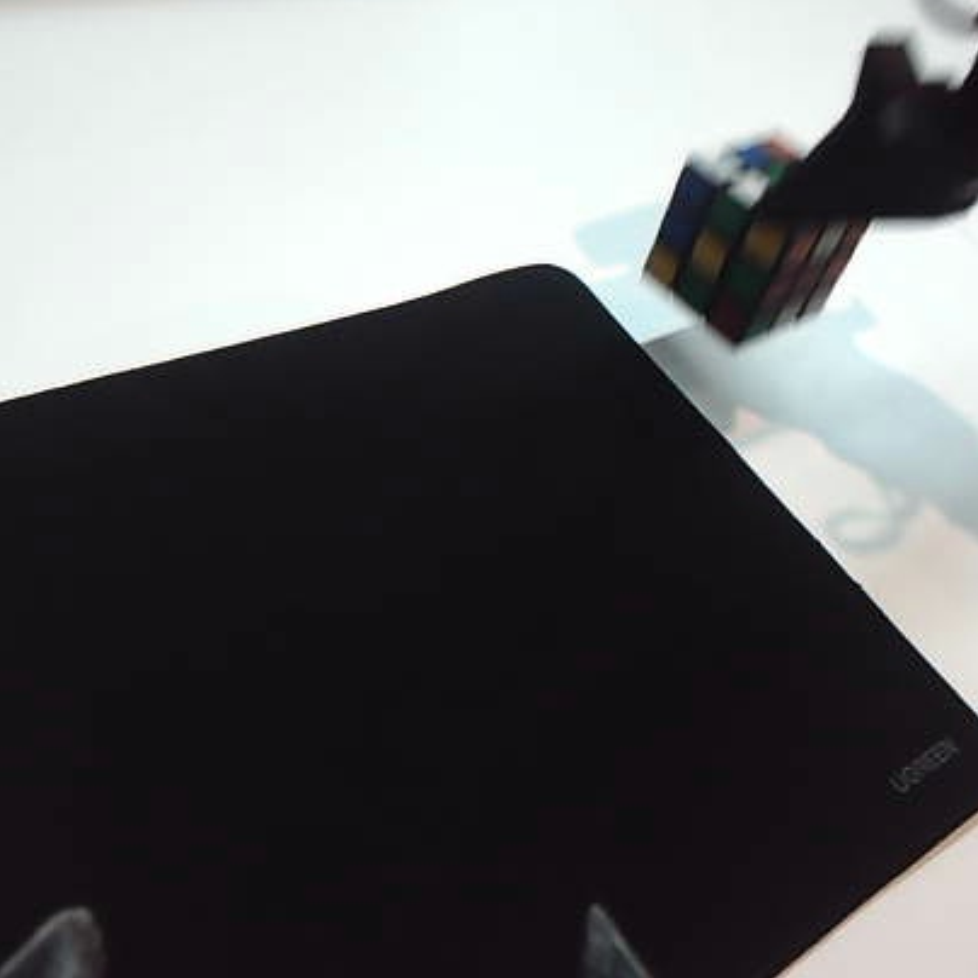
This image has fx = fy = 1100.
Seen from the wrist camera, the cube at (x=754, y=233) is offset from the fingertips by 5 inches to the right.
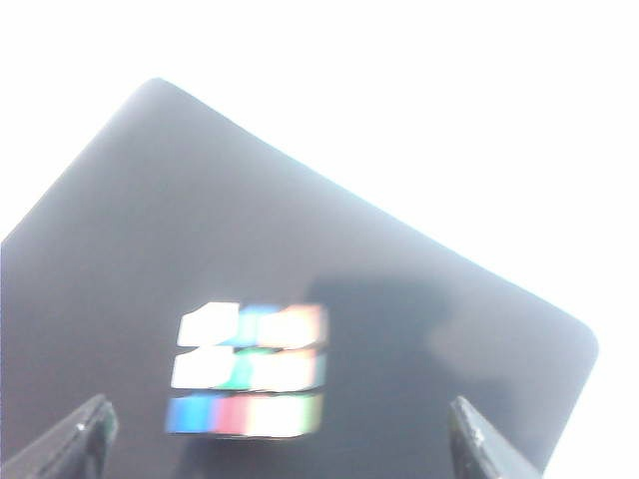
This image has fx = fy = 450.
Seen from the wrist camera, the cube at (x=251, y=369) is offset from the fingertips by 1 inch to the left.
